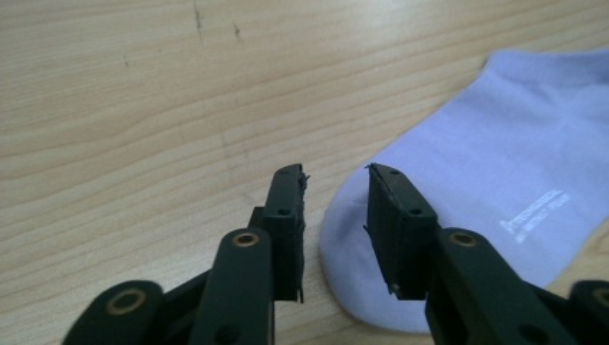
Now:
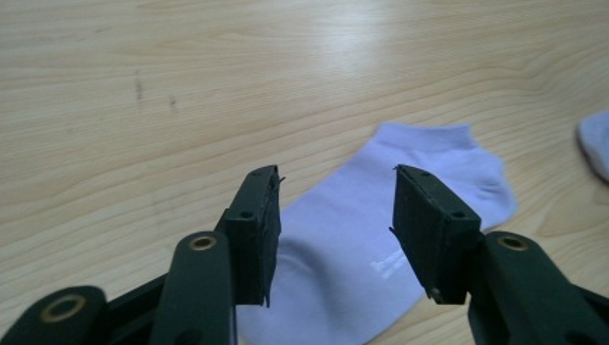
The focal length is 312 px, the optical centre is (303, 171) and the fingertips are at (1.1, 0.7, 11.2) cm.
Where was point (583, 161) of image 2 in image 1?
out of view
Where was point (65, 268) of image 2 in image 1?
[134, 214]
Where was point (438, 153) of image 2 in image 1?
[575, 87]
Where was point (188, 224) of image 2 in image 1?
[265, 170]
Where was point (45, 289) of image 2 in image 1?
[115, 237]
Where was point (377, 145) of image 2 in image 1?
[495, 78]
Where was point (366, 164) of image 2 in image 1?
[479, 101]
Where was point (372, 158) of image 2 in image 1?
[488, 94]
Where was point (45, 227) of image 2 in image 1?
[109, 169]
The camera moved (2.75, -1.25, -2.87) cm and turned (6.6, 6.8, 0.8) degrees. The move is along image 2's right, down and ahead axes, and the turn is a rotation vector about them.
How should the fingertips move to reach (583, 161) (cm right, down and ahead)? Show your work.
Match in image 1: out of view, so can't triangulate
Estimated depth ≈ 21.8 cm
Right of the camera ≈ 19.8 cm
Down from the camera ≈ -0.7 cm
Offset = (right, down, depth) − fingertips = (19.8, -0.7, 21.8) − (1.1, 0.7, 11.2) = (18.7, -1.4, 10.6) cm
Would closing now pinch that exact spot? no
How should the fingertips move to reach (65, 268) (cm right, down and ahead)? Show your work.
Match in image 1: (134, 214)
Lens distortion: small, but there's too little parallax to triangulate reliably
Estimated depth ≈ 14.7 cm
Right of the camera = (x − centre x) × depth / focal length = (65 − 303) × 14.7 / 312 = -11.2 cm
Down from the camera = (y − centre y) × depth / focal length = (268 − 171) × 14.7 / 312 = 4.6 cm
Offset = (right, down, depth) − fingertips = (-11.2, 4.6, 14.7) − (1.1, 0.7, 11.2) = (-12.3, 3.9, 3.5) cm
Would closing now pinch that exact spot? no
